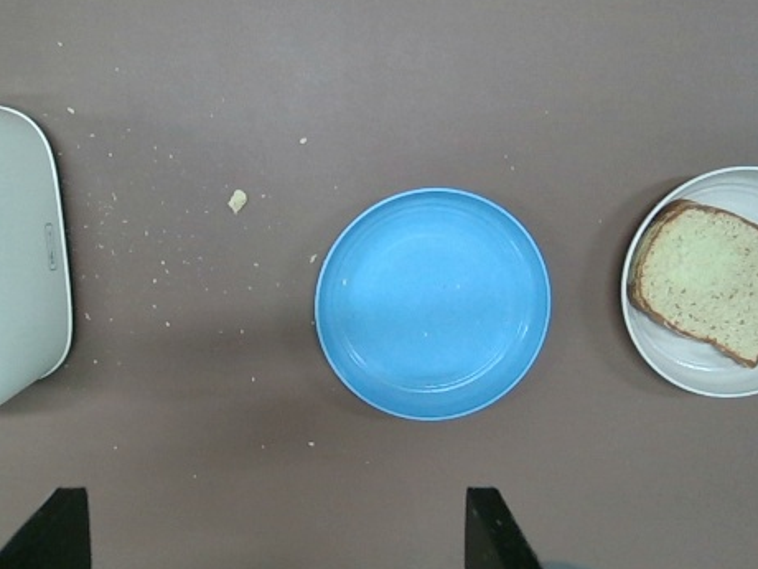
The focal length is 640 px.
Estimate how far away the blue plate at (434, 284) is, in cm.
54.1
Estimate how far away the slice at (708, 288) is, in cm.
53.7
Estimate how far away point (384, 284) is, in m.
0.550
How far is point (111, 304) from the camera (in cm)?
55.5
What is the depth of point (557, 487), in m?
0.583
